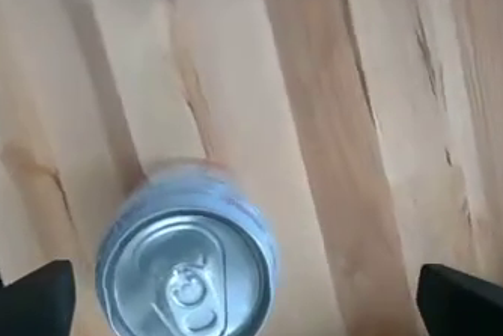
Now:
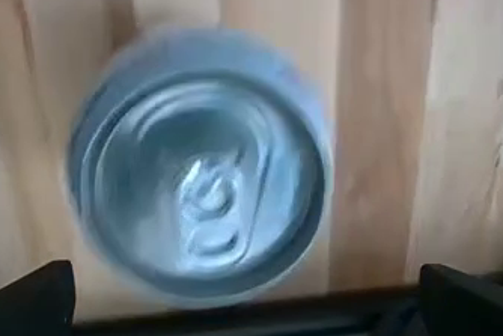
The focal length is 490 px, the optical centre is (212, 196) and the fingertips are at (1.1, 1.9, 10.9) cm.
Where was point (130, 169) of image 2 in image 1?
[135, 281]
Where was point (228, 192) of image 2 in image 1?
[203, 285]
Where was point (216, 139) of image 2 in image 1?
[186, 252]
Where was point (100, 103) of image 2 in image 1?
[109, 242]
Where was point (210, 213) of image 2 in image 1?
[193, 302]
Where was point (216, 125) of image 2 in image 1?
[184, 243]
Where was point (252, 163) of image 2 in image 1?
[214, 263]
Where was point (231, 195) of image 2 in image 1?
[205, 287]
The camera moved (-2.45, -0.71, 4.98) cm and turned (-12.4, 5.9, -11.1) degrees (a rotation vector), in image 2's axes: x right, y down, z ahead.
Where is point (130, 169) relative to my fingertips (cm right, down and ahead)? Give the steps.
In image 1: (135, 281)
Lens distortion: small
Corrected for the turn = (135, 281) rotated by (12.4, -5.9, 11.1) degrees = (79, 154)
Shift in x = 79 - 130 = -51 px
Pixels from centre = 79 - 212 = -133 px
Depth = (focal length × move right - pixels from centre × move ahead) / shift = (490 × (-2.45) - (-133) × 4.98) / (-51) = (-1200.5 - (-662.34)) / (-51) = -538.16 / (-51) = 10.6 cm
Right of the camera = (x - centre x) × depth / focal length = (130 - 212) × 10.6 / 490 = -1.8 cm
Down from the camera = (y - centre y) × depth / focal length = (169 - 196) × 10.6 / 490 = -0.6 cm
Offset = (right, down, depth) - fingertips = (-1.8, -0.6, 10.6) - (1.1, 1.9, 10.9) = (-2.9, -2.5, -0.3) cm
If I closed now, would that point be between the fingertips? no
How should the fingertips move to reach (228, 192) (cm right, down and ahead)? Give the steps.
In image 1: (203, 285)
Lens distortion: small
Corrected for the turn = (203, 285) rotated by (12.4, -5.9, 11.1) degrees = (146, 171)
Shift in x = 146 - 228 = -82 px
Pixels from centre = 146 - 212 = -66 px
Depth = (focal length × move right - pixels from centre × move ahead) / shift = (490 × (-2.45) - (-66) × 4.98) / (-82) = (-1200.5 - (-328.68)) / (-82) = -871.82 / (-82) = 10.6 cm
Right of the camera = (x - centre x) × depth / focal length = (228 - 212) × 10.6 / 490 = 0.3 cm
Down from the camera = (y - centre y) × depth / focal length = (192 - 196) × 10.6 / 490 = -0.1 cm
Offset = (right, down, depth) - fingertips = (0.3, -0.1, 10.6) - (1.1, 1.9, 10.9) = (-0.8, -2.0, -0.3) cm
If I closed now, would that point be between the fingertips? no
